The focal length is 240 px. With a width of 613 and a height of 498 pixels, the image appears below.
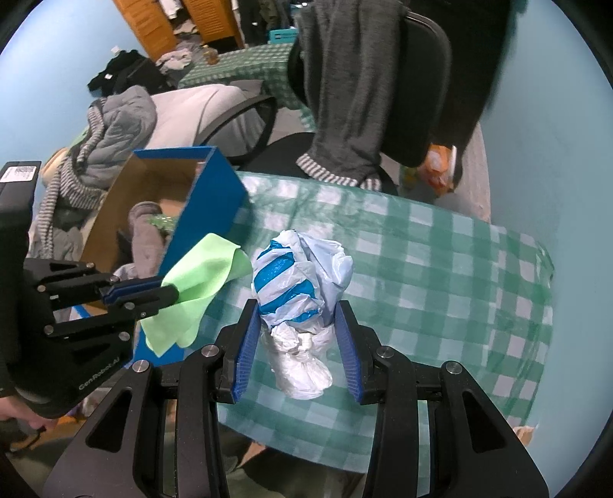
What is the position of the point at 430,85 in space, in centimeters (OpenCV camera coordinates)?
(24.5, -29.9, 30.6)

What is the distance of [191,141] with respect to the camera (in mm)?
919

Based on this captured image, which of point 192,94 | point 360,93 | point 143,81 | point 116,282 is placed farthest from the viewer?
point 143,81

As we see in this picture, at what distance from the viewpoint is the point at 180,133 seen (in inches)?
35.84

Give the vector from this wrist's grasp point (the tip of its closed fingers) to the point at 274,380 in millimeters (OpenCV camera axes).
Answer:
(-30, 134, 142)

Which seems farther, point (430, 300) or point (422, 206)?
point (422, 206)

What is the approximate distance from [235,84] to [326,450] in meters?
1.80

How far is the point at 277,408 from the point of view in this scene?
0.839ft

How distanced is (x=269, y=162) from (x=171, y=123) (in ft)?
2.41

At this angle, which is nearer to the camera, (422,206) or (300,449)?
(300,449)

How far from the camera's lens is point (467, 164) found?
0.80 m

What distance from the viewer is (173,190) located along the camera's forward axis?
16.66 inches

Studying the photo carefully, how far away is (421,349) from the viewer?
247 millimetres

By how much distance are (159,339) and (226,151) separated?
3.738 ft

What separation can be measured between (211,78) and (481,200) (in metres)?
1.79

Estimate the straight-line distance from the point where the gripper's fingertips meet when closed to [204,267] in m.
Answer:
0.09

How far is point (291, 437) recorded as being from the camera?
0.24 m

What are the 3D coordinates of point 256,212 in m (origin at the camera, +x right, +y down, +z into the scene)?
(-0.062, -0.056, 0.363)

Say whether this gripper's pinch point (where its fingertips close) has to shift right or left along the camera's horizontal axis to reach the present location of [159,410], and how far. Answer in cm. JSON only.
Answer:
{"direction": "left", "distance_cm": 4.7}

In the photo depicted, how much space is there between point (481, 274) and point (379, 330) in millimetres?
170

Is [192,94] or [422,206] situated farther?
[192,94]

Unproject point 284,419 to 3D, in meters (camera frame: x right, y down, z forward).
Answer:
(-0.016, 0.223, 0.248)

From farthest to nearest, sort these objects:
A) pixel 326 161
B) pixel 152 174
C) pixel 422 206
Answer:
pixel 326 161 > pixel 152 174 > pixel 422 206

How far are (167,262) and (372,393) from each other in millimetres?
251

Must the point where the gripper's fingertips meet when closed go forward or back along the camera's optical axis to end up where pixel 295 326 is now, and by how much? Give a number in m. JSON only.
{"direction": "back", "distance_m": 0.020}

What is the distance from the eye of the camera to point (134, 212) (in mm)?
329

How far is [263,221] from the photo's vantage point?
0.35 m
